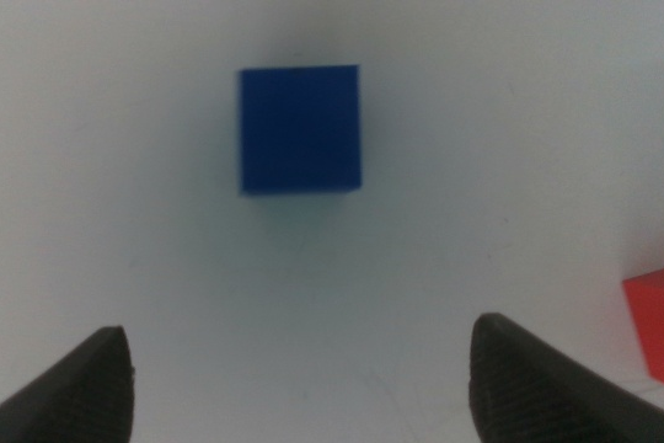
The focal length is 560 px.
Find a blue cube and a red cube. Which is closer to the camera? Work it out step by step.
Blue cube: at (300, 100), depth ≈ 23.3 cm
Red cube: at (652, 289), depth ≈ 26.1 cm
Compare the depths: 23.3 < 26.1
Answer: blue cube
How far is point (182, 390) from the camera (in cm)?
27.9
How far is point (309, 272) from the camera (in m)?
0.28
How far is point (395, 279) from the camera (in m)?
0.28
